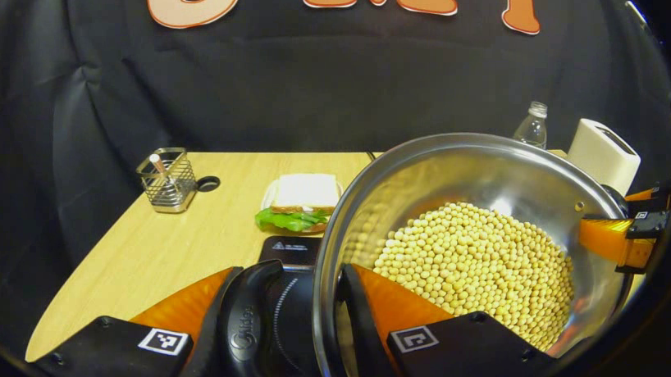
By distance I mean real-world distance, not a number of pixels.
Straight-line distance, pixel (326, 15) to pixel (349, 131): 31.6 centimetres.
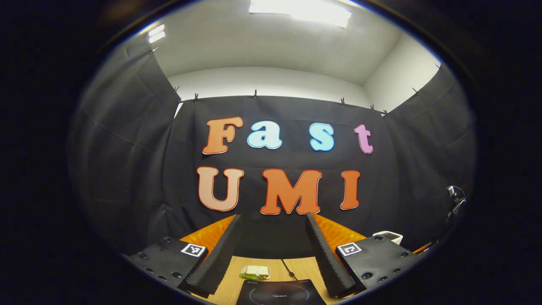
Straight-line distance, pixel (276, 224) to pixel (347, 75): 316.3 centimetres.
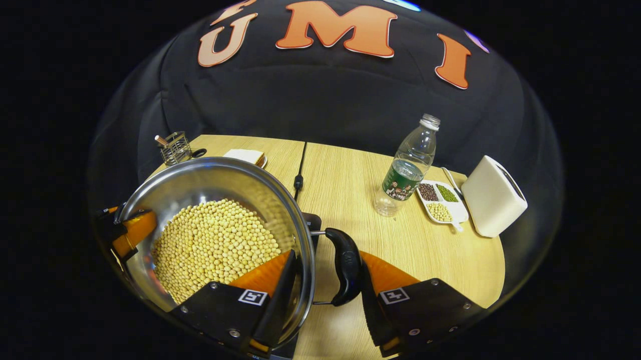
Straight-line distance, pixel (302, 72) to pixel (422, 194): 51.4 centimetres.
